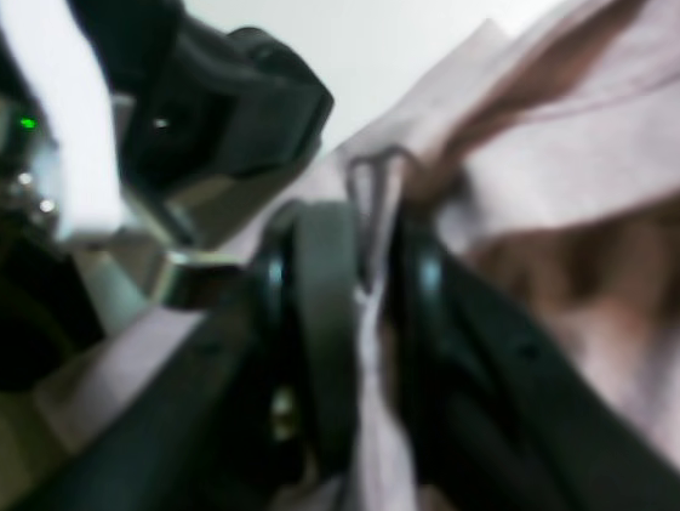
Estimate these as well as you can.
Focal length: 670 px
From where the camera sits, does the spot at pixel (369, 12) lie nearer than the spot at pixel (472, 323)? True or false?
=> false
Which is more close to camera, the spot at pixel (443, 11) or the spot at pixel (220, 391)? Tell me briefly.
=> The spot at pixel (220, 391) sits closer.
How much extra depth does the spot at pixel (234, 22) have over the spot at pixel (518, 465), in millimetres? Tell me briefly.
=> That's about 171 mm.
